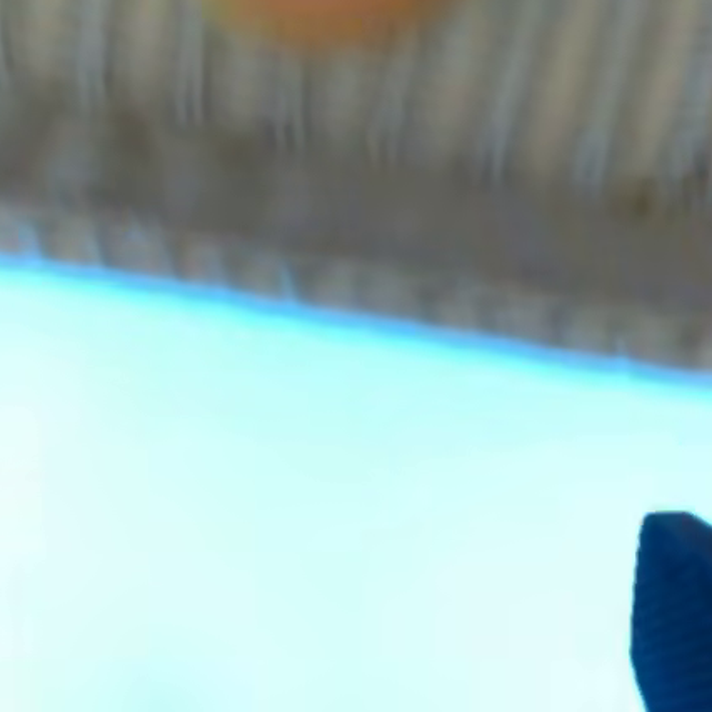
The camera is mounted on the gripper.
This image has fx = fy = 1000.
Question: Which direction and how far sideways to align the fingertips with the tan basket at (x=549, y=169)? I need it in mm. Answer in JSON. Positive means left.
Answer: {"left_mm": -68}

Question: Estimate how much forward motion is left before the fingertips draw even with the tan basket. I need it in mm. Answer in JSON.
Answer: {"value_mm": 144}

